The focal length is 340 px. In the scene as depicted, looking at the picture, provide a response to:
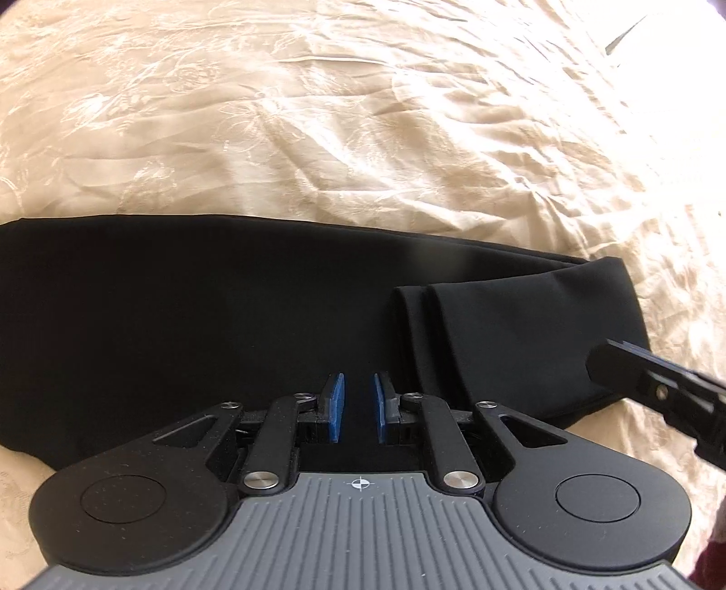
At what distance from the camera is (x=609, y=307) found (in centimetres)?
23.7

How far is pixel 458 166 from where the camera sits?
9.96 inches

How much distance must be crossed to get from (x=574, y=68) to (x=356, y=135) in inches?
23.77

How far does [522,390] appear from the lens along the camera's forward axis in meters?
0.191

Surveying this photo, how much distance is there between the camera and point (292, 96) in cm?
23.5

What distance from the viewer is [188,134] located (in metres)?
0.203

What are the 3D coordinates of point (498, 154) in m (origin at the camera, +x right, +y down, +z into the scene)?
(0.127, -0.138, 0.275)

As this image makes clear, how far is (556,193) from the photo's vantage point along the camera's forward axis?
0.928 feet

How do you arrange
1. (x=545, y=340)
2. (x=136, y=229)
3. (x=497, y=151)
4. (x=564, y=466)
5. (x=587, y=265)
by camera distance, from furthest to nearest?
(x=497, y=151), (x=587, y=265), (x=545, y=340), (x=136, y=229), (x=564, y=466)

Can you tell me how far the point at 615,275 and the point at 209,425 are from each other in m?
0.329

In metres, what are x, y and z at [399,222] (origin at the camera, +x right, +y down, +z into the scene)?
(0.025, -0.055, 0.225)

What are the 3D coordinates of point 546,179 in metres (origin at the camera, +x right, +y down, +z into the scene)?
(0.184, -0.124, 0.286)

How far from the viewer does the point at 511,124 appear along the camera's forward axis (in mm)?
300

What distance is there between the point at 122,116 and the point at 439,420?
1.027 feet

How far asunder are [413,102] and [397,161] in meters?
0.077

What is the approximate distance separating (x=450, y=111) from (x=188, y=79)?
24.7 cm

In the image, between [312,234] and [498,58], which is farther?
[498,58]

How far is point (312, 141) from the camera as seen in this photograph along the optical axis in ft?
0.736

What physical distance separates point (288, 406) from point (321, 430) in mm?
12

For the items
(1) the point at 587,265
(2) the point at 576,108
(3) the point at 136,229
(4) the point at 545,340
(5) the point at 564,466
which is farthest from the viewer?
(2) the point at 576,108

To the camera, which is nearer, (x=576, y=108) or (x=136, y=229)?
(x=136, y=229)

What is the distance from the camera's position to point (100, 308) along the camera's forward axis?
0.155 m
